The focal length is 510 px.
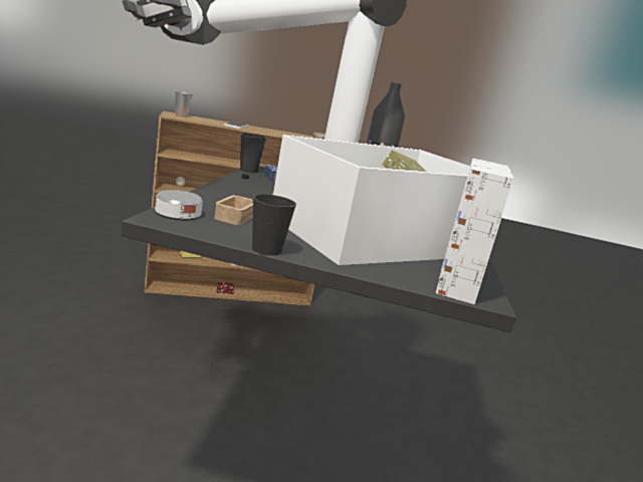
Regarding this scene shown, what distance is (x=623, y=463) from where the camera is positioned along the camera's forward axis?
5.891 ft

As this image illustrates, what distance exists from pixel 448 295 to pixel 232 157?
1.742m

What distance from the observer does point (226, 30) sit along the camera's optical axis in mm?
1129

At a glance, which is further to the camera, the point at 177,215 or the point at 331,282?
the point at 177,215

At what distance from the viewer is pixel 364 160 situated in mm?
1138

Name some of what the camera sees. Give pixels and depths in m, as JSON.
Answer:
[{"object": "cup", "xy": [270, 223], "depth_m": 0.819}, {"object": "can", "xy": [178, 205], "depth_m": 0.916}, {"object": "box", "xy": [474, 230], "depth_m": 0.781}]

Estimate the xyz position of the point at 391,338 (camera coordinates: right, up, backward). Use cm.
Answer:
(32.4, -45.4, -235.3)

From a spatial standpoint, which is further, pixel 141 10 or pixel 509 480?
pixel 509 480

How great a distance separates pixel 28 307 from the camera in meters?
2.023

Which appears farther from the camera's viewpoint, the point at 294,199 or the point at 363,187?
the point at 294,199

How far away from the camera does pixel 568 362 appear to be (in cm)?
247.1

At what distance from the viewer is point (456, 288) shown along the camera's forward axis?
81.2cm

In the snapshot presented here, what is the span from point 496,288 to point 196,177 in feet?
5.788

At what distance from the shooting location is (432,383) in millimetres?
2059

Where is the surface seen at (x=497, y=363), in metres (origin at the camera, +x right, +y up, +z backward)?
(0.808, -0.559, -2.326)

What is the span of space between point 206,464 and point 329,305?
4.023 ft

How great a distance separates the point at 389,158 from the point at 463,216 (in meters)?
0.358

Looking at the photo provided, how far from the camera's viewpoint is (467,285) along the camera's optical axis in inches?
31.72
